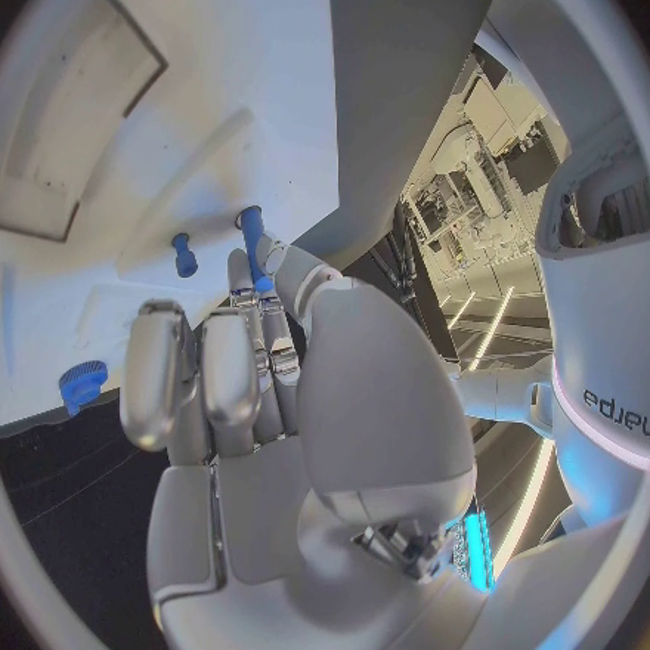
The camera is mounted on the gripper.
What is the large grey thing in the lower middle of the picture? A robot hand
distance from camera to point (x=166, y=231)? Approximately 8.8 cm
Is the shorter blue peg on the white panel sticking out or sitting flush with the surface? It is sticking out from the panel.
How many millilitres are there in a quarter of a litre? There are 250 millilitres in a quarter of a litre.
What's the distance between the blue peg at (x=251, y=231) and point (x=294, y=232)? Approximately 9.9 cm
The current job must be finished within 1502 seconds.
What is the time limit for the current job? 1502 seconds
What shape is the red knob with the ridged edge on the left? It's round, but blue, not red.
Can you estimate how far point (x=294, y=144) is from point (x=378, y=133)? Approximately 8.9 cm
